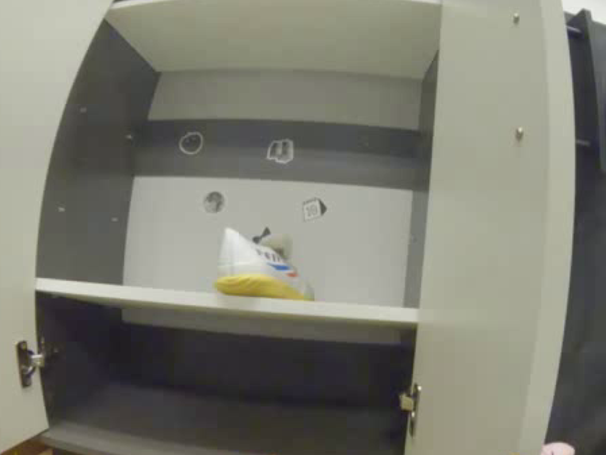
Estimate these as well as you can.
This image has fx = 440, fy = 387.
Input: What distance is the spot at pixel (489, 220) from the camera at (inches)? No need to be exact. Digits only.
Output: 10
Input: checking depth order, the spot at pixel (258, 288) or the spot at pixel (533, 385) nearer the camera?
Output: spot at pixel (533, 385)
Input: Let me know the depth of the spot at pixel (509, 261). Measure in inches. No need to be exact. Digits only.
Output: 8
Input: Relative to the camera, is the spot at pixel (103, 297) nearer than the spot at pixel (297, 222)? True or false?
Output: true
Input: What distance is the spot at pixel (116, 211) from the camera at (inches)? No need to be exact. Digits only.
Output: 28
Input: Taking depth into account, what's the distance between the spot at pixel (533, 385) and the spot at pixel (116, 211) (inches)? No need to be exact. Digits only.
Output: 27
Input: What's the distance between the spot at pixel (103, 297) and the spot at pixel (297, 222) (inches)? No need to be exact. Digits only.
Output: 14
